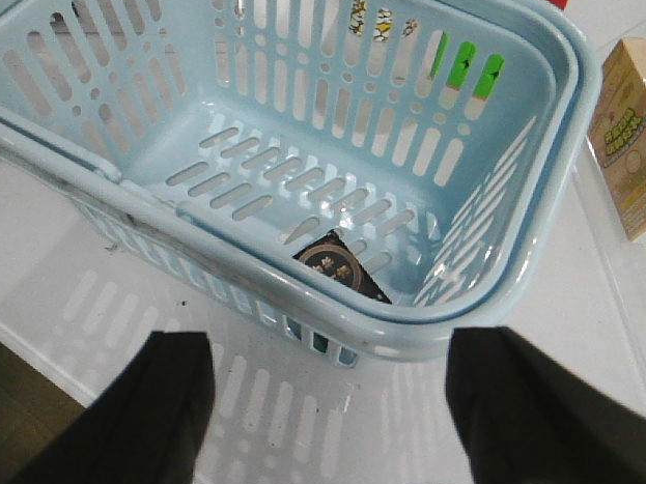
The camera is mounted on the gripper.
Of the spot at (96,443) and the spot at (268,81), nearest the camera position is the spot at (96,443).
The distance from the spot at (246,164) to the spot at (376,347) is 11.2in.
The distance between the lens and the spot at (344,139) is 17.0in.
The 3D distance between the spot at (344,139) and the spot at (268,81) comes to 3.2in.
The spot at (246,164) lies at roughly 17.4in from the camera.
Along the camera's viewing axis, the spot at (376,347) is 7.6in out.
